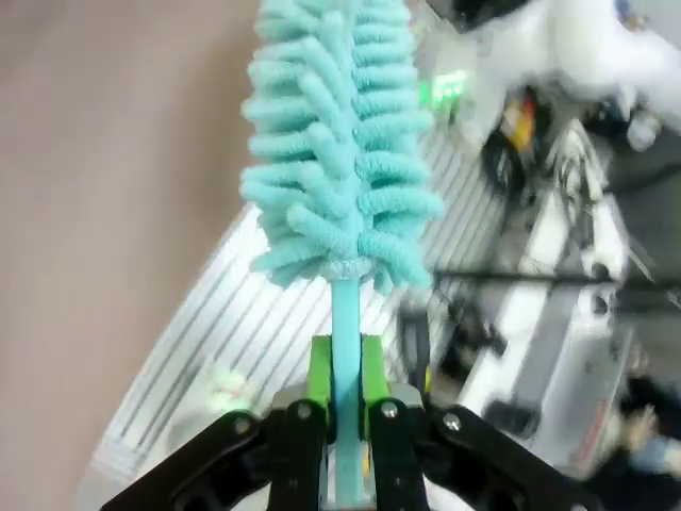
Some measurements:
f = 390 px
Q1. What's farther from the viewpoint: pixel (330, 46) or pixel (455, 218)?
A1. pixel (455, 218)

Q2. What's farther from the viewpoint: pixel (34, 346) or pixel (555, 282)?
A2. pixel (555, 282)

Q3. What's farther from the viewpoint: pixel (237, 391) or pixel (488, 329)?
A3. pixel (488, 329)

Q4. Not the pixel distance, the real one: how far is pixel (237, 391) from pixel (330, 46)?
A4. approximately 0.530 metres

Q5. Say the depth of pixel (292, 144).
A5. approximately 0.116 metres

